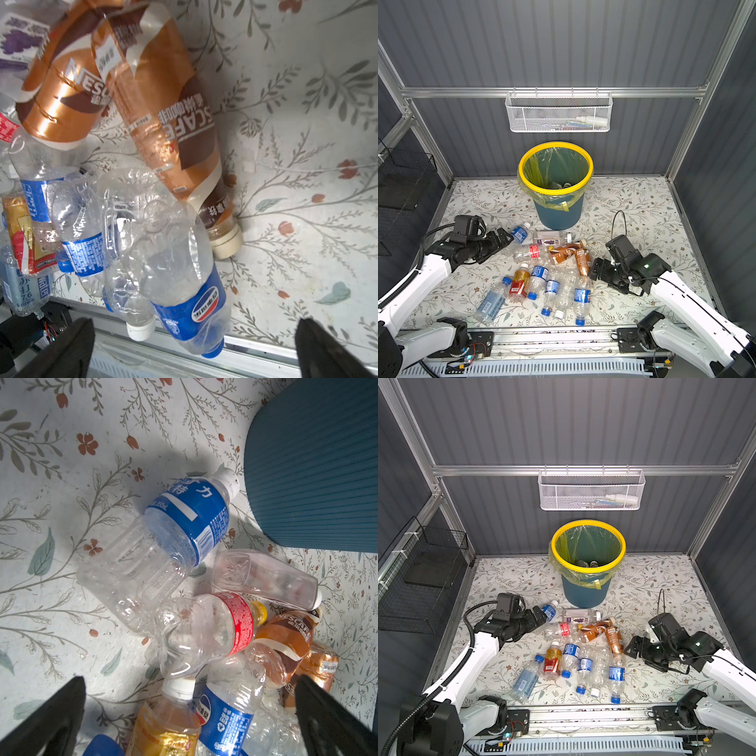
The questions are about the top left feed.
Q: Is the blue-labelled cola bottle at pixel (180, 283) less than 0.03 m away from the gripper tips or not?
A: No.
Q: Where is the brown-labelled bottle at pixel (163, 104) left-right relative to the gripper fingers, and how far?
A: Left: 0.018 m.
Q: How far should the end effector advance along its axis to be level with the brown-labelled bottle at pixel (163, 104)?
A: Around 0.087 m.
